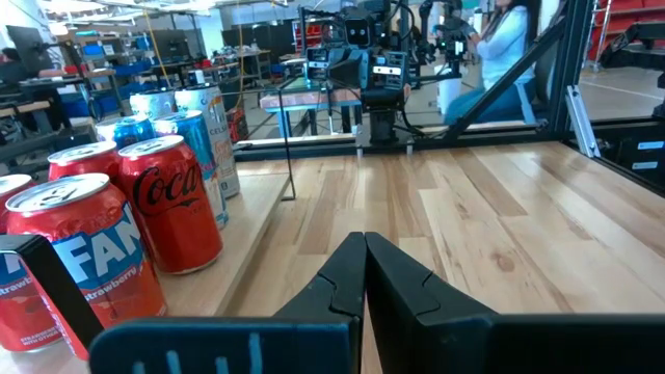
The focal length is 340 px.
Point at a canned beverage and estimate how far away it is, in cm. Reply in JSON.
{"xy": [128, 130], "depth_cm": 35.2}
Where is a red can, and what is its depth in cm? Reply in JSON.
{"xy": [160, 169], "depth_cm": 27.9}
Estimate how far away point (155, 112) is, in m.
0.42
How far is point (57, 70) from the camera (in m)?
3.63
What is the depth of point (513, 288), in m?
0.33
